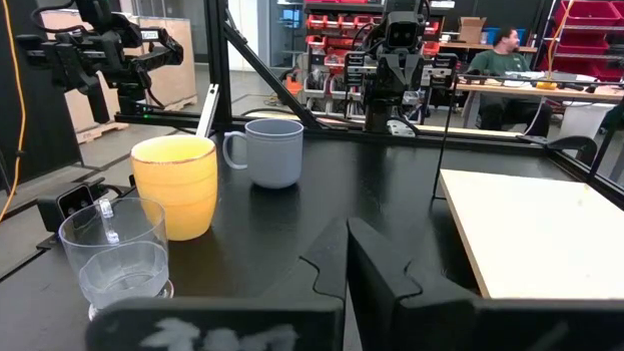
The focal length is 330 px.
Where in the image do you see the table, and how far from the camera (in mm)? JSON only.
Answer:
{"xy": [532, 89], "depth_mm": 1993}

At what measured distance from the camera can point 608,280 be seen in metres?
0.28

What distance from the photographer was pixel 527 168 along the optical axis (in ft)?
1.98

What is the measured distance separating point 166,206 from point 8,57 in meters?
2.52

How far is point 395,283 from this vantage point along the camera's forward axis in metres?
0.06

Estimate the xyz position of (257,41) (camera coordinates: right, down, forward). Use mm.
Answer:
(-804, -1986, 4776)

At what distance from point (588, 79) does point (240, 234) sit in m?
2.64

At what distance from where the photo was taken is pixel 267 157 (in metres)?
0.46

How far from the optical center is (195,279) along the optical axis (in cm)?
31.7

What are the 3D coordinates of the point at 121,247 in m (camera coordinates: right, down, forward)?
(-0.144, 0.054, 0.243)

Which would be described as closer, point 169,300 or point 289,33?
point 169,300

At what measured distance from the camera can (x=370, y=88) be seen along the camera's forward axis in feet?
2.22

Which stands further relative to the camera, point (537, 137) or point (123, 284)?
point (537, 137)

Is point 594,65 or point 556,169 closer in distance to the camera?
point 556,169

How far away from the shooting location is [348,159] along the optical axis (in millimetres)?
619

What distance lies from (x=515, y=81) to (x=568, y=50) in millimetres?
1355

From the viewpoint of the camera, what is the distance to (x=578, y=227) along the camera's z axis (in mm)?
362

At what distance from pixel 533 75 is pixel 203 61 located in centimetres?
376.0
